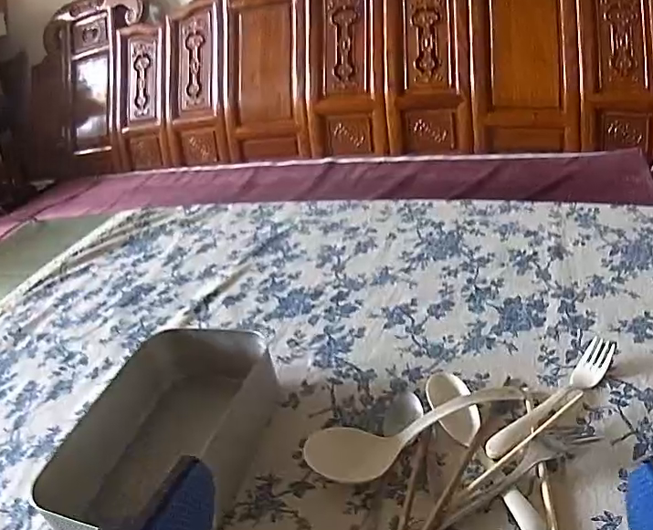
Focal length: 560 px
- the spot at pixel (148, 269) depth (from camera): 0.755 m.
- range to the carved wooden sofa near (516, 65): 1.275 m.
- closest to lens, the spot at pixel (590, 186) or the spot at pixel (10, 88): The spot at pixel (590, 186).
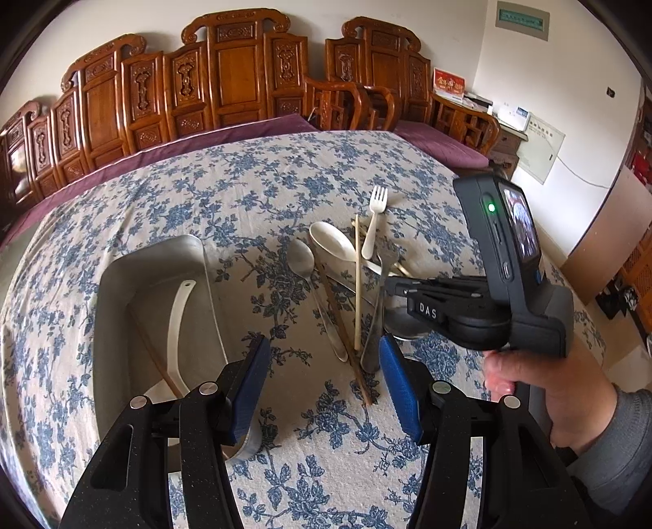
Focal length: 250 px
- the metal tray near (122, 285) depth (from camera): 0.207 m.
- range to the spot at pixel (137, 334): 0.203 m.
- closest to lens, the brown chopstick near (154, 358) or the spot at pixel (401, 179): The brown chopstick near (154, 358).
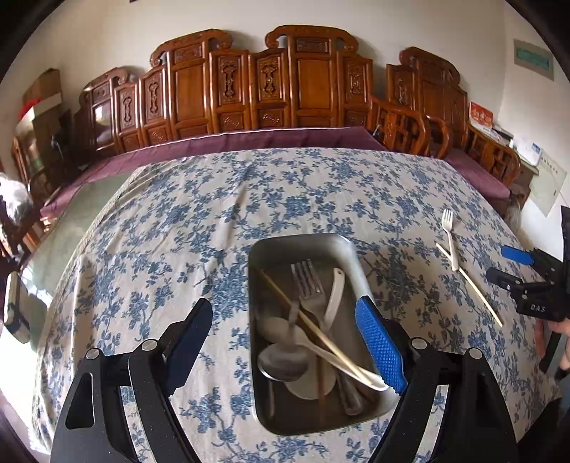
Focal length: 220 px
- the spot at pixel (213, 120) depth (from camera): 1.068 m.
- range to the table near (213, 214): 0.386 m.
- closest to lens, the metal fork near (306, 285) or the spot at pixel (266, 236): The metal fork near (306, 285).
